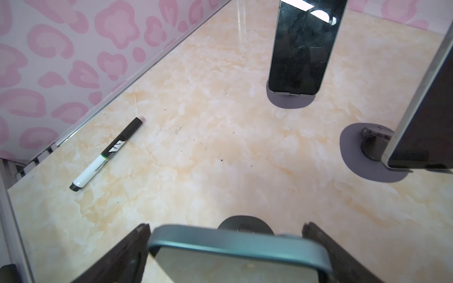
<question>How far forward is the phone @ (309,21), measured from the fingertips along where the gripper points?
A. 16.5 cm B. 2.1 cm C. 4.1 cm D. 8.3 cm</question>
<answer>A.</answer>
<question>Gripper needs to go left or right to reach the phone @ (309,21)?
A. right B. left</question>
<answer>A.</answer>
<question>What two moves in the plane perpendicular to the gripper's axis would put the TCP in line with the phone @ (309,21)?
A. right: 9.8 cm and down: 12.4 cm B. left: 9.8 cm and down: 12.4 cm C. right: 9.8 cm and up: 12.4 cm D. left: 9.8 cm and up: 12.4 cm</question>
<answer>C.</answer>
